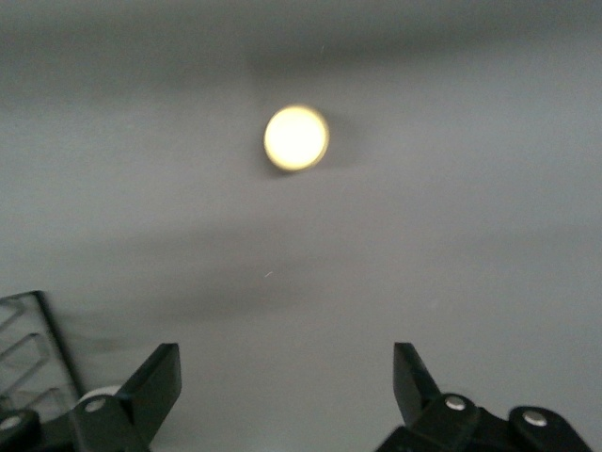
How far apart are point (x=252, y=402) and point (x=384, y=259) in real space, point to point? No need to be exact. Straight line: 29 cm.
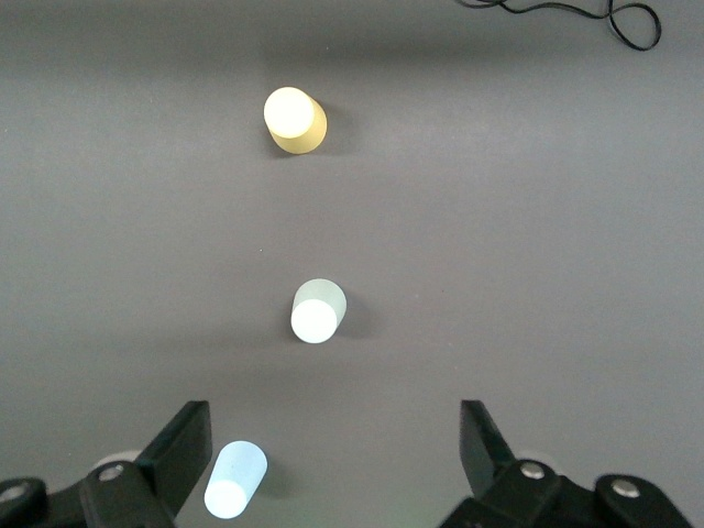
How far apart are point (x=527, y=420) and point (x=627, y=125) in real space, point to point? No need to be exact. Straight line: 44 cm.
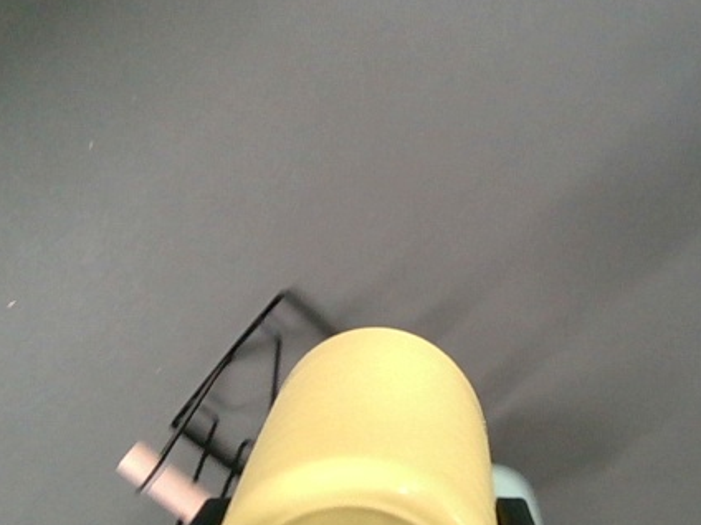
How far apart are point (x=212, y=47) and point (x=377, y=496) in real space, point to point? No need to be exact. Straight line: 38 cm.
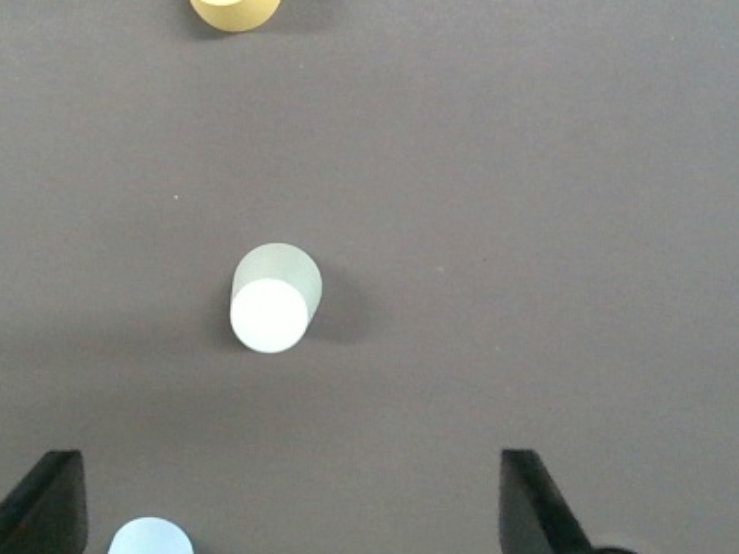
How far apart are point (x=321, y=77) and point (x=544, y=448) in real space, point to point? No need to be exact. Straight line: 38 cm.
